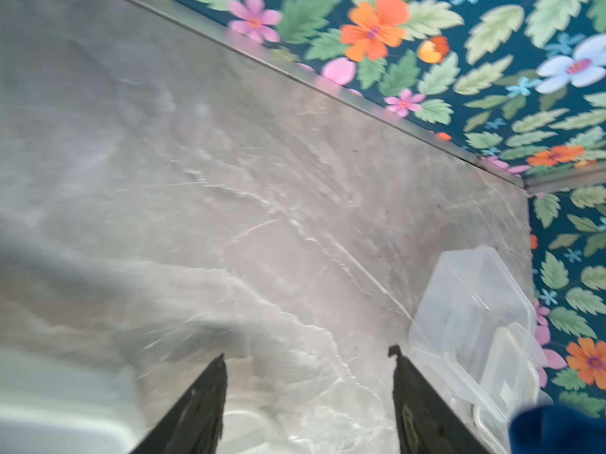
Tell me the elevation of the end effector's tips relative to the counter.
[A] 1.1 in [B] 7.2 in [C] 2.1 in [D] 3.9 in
B
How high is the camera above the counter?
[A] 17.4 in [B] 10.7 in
B
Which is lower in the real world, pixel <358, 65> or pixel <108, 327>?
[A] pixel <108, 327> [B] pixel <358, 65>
A
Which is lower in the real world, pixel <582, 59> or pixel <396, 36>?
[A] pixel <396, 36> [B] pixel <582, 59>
A
